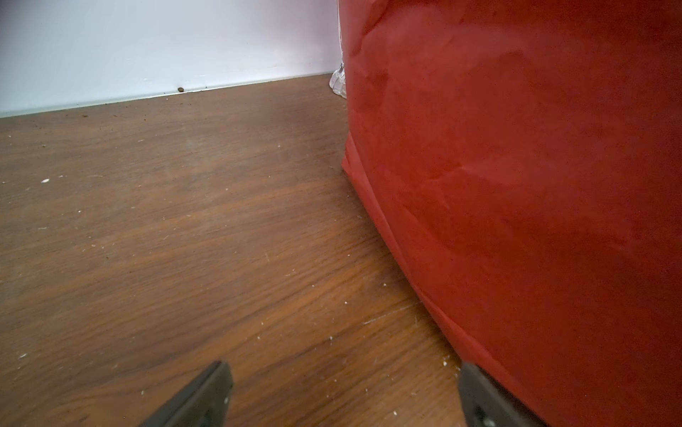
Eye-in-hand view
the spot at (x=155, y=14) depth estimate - 31.0 cm.
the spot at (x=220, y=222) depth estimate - 22.5 cm.
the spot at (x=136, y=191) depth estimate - 23.9 cm.
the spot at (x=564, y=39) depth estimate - 6.9 cm.
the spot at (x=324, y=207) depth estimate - 24.8 cm.
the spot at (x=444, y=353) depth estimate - 17.5 cm.
